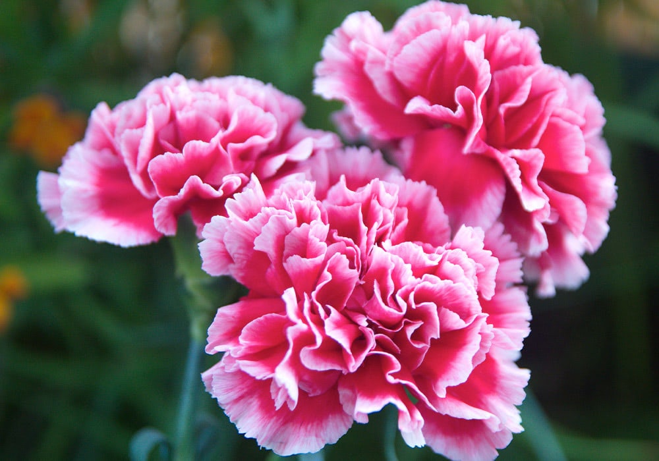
Pick the farther one: the yellow flower near 45,129 or the pink and white petal near 273,421. The yellow flower
how far the pink carnation near 174,158 from the pink and white petal near 273,421 About 6.0 cm
Where along the depth axis is the pink carnation near 174,158, counting from the camera? About 21.3 cm
